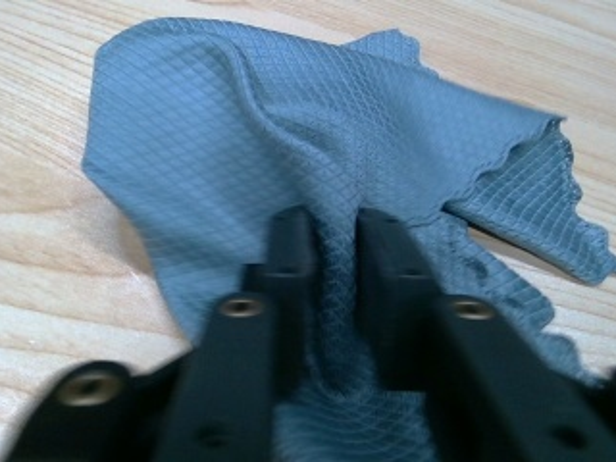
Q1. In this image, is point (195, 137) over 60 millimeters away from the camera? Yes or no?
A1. yes

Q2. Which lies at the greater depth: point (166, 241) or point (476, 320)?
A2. point (166, 241)

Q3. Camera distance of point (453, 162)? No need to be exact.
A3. 111 millimeters

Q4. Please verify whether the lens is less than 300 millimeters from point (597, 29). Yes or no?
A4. yes

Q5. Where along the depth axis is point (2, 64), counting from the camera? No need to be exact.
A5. 139 millimeters

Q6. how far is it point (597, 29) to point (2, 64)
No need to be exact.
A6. 227 millimeters

